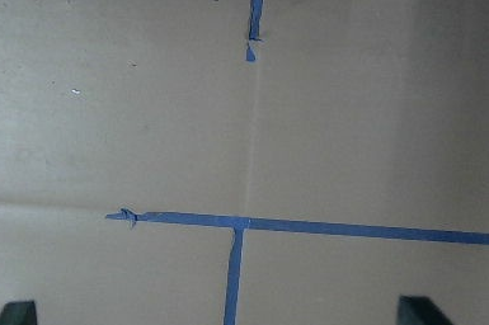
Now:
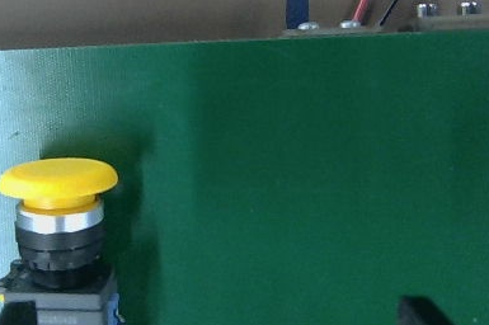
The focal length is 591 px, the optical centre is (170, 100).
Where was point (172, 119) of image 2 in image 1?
out of view
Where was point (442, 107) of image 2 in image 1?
out of view
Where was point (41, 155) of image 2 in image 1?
out of view
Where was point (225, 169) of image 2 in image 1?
out of view
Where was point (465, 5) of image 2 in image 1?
out of view
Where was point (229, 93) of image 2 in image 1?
out of view
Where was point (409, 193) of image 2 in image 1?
out of view
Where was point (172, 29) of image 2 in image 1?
out of view
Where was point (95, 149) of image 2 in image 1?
out of view
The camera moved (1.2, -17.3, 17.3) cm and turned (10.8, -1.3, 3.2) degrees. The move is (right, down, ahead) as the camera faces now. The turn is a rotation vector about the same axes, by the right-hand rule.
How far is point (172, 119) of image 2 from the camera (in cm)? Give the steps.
Match in image 1: out of view, so can't triangulate
Estimated depth ≈ 21.4 cm
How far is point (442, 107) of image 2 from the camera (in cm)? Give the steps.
Match in image 1: out of view, so can't triangulate
Estimated depth ≈ 20.6 cm
